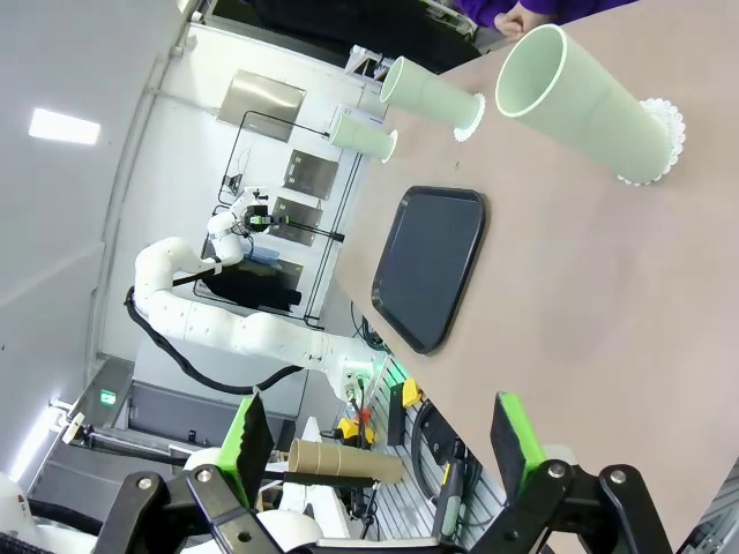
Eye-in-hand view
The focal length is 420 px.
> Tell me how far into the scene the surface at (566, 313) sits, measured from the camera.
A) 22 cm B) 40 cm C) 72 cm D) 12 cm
B)
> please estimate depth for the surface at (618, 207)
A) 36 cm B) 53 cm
A)
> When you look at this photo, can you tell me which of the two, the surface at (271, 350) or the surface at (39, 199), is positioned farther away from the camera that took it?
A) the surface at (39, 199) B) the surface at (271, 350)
A)
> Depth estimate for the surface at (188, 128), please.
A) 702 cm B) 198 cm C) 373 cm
C)
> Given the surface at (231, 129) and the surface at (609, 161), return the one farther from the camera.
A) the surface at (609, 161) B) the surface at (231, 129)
B)
